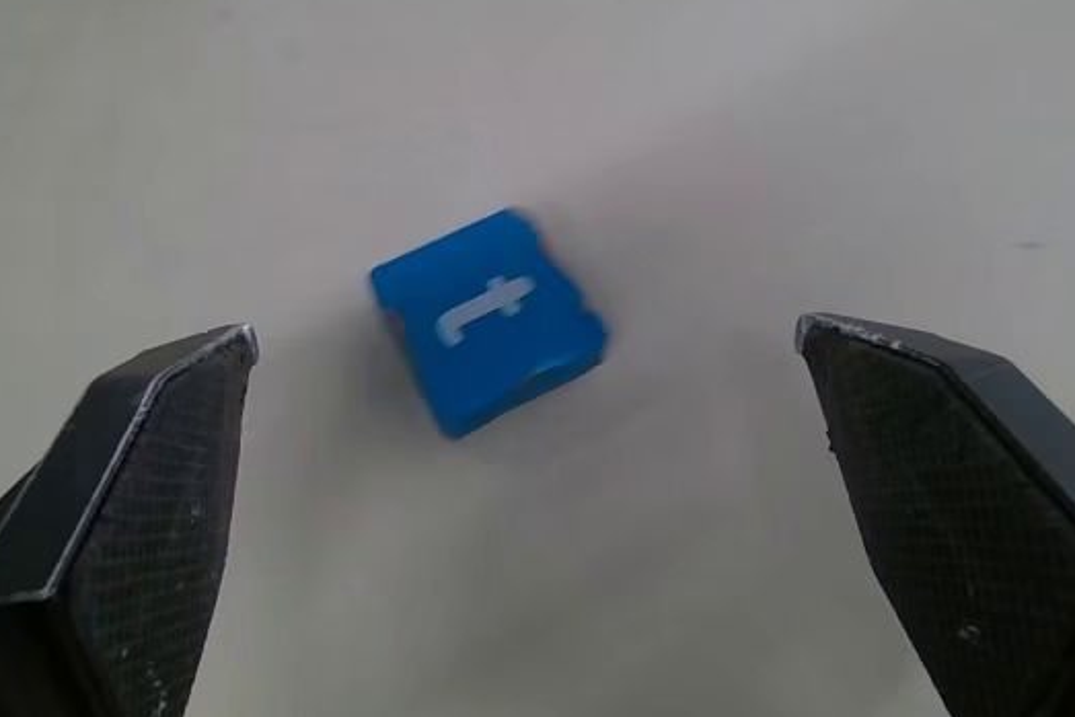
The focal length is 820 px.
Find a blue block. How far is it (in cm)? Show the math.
Pixel: (496, 329)
Edge pixels: (451, 235), (532, 397)
Apparent size = sqrt((532 - 451)^2 + (397 - 235)^2) = 181 px
Actual size ≈ 3.2 cm
Distance from the camera = focal length * actual size / apparent size = 820 * 3.2 / 181 = 14.5 cm
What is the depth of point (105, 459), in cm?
6.5
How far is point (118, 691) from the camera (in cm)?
6.2
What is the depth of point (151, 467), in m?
0.069
